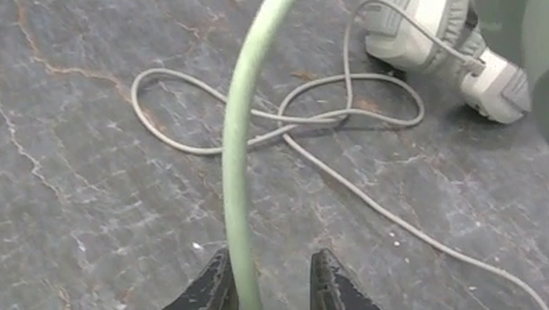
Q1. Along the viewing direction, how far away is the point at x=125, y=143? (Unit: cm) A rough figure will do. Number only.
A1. 40

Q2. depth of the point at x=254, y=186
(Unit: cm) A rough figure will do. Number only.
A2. 40

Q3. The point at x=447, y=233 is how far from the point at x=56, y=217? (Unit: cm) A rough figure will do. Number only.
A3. 25

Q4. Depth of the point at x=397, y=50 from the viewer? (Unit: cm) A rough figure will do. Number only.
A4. 46

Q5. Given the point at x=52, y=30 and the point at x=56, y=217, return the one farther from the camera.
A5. point at x=52, y=30

